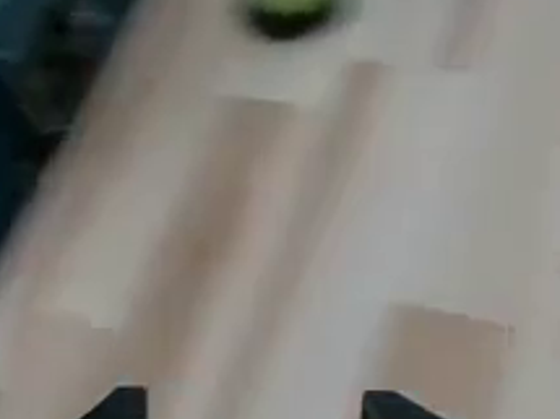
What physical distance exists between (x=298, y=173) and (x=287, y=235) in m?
0.027

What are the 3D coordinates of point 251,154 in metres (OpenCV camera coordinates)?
(-0.012, -0.020, 0.322)

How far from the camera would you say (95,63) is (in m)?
0.350

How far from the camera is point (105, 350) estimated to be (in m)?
0.283

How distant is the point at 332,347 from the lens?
273 millimetres

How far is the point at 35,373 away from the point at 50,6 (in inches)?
5.38

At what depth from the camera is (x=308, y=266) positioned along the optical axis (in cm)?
29.1

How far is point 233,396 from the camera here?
267 millimetres

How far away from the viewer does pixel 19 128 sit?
1.076ft

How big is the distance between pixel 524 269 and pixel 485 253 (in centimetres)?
1.3

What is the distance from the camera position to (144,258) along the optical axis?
0.302 metres

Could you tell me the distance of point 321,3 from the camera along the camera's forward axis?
35.5 centimetres

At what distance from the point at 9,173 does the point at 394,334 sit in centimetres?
16.5

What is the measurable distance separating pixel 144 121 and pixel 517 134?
0.139 m

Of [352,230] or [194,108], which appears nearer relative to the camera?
[352,230]

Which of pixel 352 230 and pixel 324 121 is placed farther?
pixel 324 121

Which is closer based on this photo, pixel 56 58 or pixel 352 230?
pixel 352 230

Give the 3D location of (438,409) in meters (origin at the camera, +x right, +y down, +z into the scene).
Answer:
(0.047, 0.060, 0.257)

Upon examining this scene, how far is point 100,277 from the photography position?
11.80 inches

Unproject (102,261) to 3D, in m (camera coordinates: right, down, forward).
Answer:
(-0.065, 0.019, 0.304)

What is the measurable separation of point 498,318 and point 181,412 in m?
0.104
